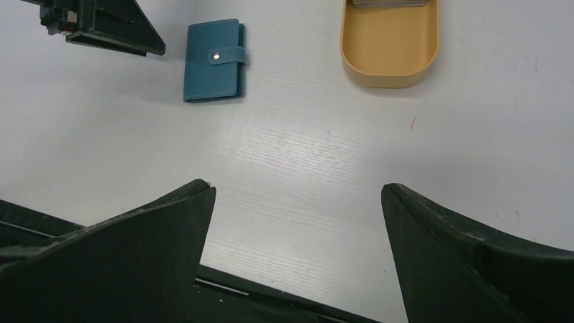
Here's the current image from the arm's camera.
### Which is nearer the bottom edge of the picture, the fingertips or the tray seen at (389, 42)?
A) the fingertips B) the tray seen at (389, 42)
A) the fingertips

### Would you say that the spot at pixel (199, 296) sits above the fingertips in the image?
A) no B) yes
A) no

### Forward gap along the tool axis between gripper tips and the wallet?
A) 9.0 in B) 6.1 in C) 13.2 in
A) 9.0 in

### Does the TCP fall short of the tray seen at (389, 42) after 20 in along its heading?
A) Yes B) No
B) No

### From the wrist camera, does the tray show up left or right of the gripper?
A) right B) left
A) right

